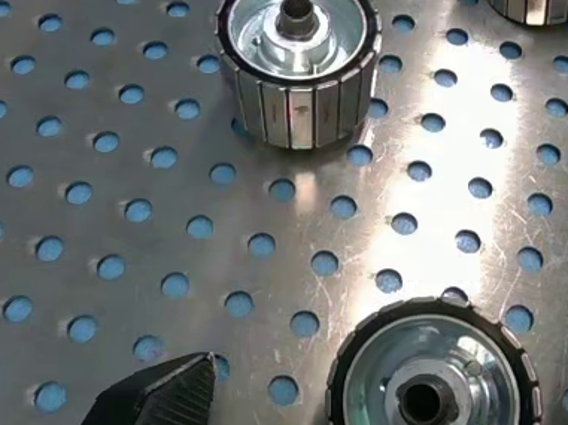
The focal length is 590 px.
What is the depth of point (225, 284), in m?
0.126
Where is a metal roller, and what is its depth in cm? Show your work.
Pixel: (297, 27)
Edge pixels: (222, 57), (376, 57)
Size in the image = 376 - 222 = 154 px
Real size ≈ 3.2 cm
Distance = focal length * real size / size in the image = 590 * 3.2 / 154 = 12.3 cm
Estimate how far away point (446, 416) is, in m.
0.101
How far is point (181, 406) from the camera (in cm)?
9.1
